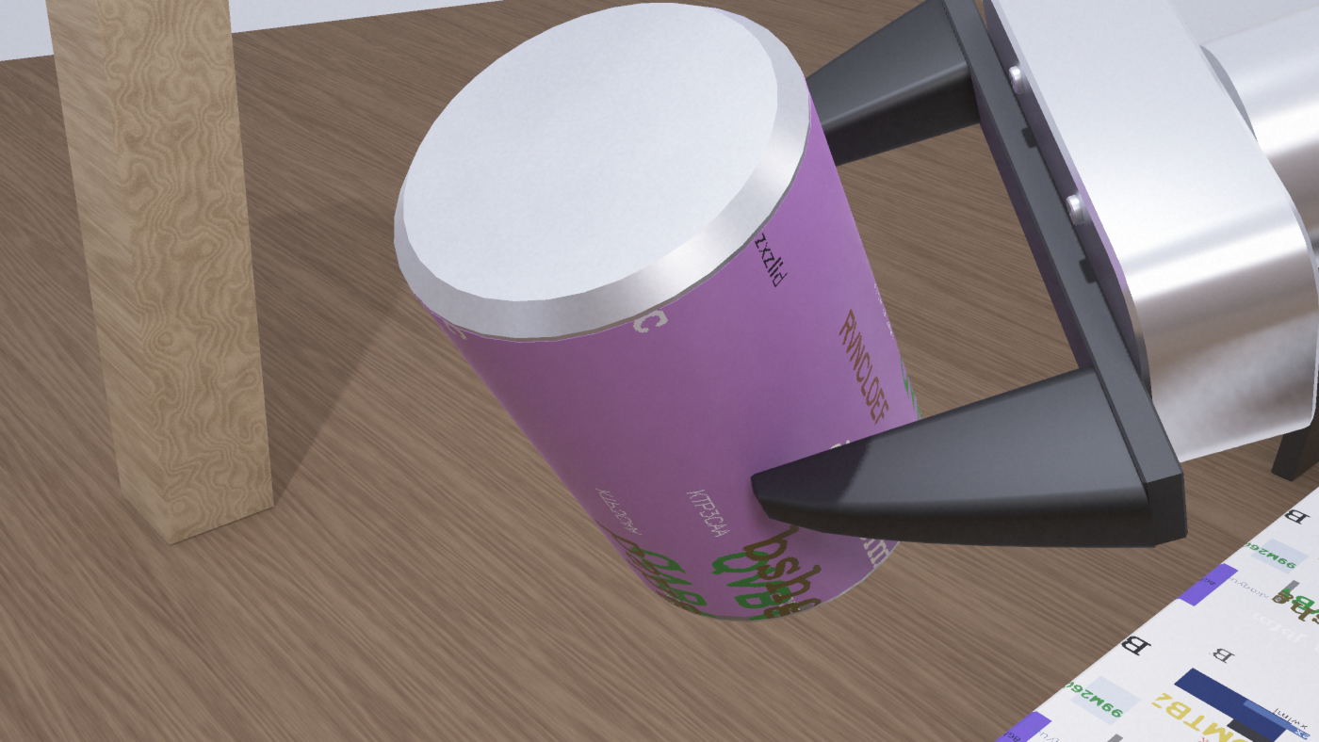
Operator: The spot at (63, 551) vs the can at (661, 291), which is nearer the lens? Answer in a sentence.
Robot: Of the two, the spot at (63, 551) and the can at (661, 291), the one nearest the camera is the can at (661, 291).
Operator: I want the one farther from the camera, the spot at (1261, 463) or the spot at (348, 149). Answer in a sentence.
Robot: Of the spot at (1261, 463) and the spot at (348, 149), the one sitting further away is the spot at (348, 149).
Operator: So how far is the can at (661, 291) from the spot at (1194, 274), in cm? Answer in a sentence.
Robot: A string stretched from the can at (661, 291) to the spot at (1194, 274) would measure 7.9 cm.
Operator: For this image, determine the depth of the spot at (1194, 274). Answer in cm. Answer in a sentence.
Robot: The spot at (1194, 274) has a depth from the camera of 19.3 cm.
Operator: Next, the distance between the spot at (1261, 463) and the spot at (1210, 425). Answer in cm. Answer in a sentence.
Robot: The 3D distance between the spot at (1261, 463) and the spot at (1210, 425) comes to 228.9 cm.
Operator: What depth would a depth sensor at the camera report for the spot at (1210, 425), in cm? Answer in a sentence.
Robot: Along the camera's viewing axis, the spot at (1210, 425) is 21.4 cm out.
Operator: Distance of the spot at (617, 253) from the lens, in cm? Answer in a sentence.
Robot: The depth of the spot at (617, 253) is 19.4 cm.
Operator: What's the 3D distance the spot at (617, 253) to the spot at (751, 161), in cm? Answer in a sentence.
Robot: The vector from the spot at (617, 253) to the spot at (751, 161) has a length of 2.5 cm.
